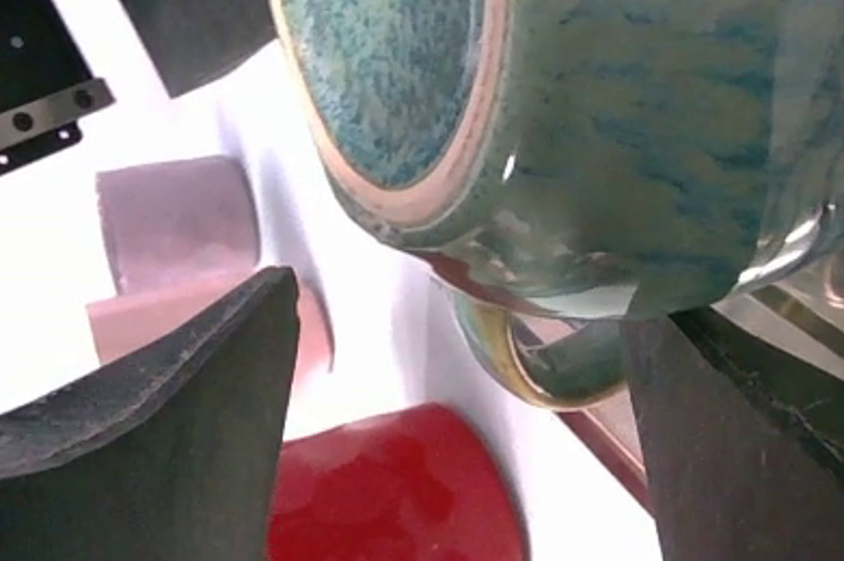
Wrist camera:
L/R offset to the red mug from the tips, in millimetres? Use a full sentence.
Relative to the jaws, the side-to-side position of the red mug is 18 mm to the left.
